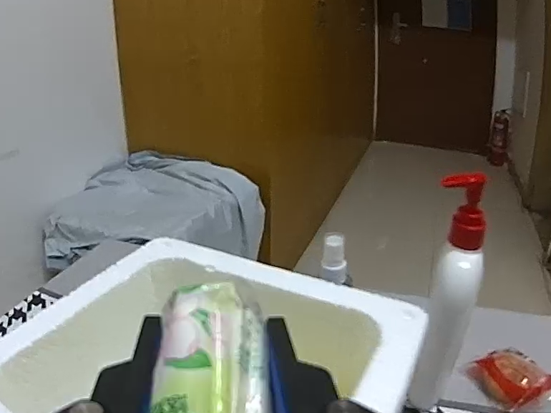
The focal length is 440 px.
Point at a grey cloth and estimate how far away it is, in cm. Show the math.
Pixel: (146, 196)
Endpoints: (51, 214), (261, 201)
Apparent size = √((261 - 51)² + (214 - 201)²) = 210 px
Physical size ≈ 68.3 cm
Distance from the camera = focal length · physical size / apparent size = 440 · 68.3 / 210 = 143.1 cm
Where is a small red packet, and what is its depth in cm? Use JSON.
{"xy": [507, 377], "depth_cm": 30.5}
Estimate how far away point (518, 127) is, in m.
2.60
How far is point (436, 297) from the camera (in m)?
0.28
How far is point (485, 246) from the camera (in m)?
1.93
